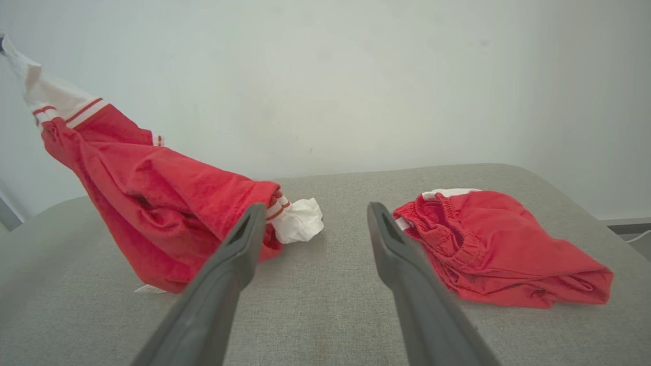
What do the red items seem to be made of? Soft fabric
How much distance separates the camera from the garment at (162, 205) in metres? Approx. 0.227m
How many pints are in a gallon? There are 8 pints in a gallon.
distance from camera to pixel (216, 39) in metres? Approx. 0.536m
I'd like the distance from the camera to pixel (90, 216). Answer in metres. Approx. 0.453m
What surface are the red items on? They are on a grey surface that looks covered in woven fabric.
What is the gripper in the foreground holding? Nothing, its fingers are open
